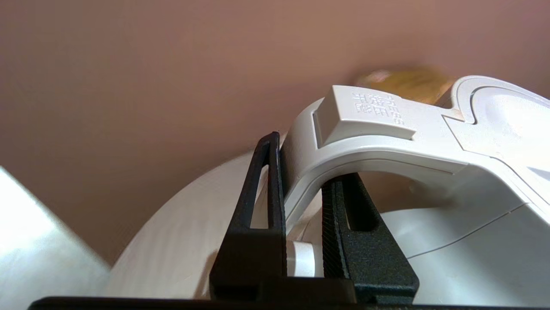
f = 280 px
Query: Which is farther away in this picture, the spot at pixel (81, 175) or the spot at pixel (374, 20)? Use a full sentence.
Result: Measured from the camera, the farther of the spot at pixel (81, 175) and the spot at pixel (374, 20) is the spot at pixel (81, 175).
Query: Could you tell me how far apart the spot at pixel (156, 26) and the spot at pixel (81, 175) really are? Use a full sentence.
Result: The direct distance between the spot at pixel (156, 26) and the spot at pixel (81, 175) works out to 32.1 cm.
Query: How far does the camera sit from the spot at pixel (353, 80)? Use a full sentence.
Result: The z-distance from the camera to the spot at pixel (353, 80) is 47.9 cm.
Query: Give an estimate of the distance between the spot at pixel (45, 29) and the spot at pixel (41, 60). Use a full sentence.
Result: The real-world distance between the spot at pixel (45, 29) and the spot at pixel (41, 60) is approximately 4.6 cm.
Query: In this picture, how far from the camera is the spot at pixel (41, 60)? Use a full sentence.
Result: The depth of the spot at pixel (41, 60) is 35.3 cm.
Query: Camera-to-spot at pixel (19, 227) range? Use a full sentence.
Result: The range from the camera to the spot at pixel (19, 227) is 121.8 cm.
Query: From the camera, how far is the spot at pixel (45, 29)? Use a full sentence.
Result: Along the camera's viewing axis, the spot at pixel (45, 29) is 32.8 cm out.
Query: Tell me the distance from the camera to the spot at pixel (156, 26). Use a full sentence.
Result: The spot at pixel (156, 26) lies at roughly 35.2 cm from the camera.
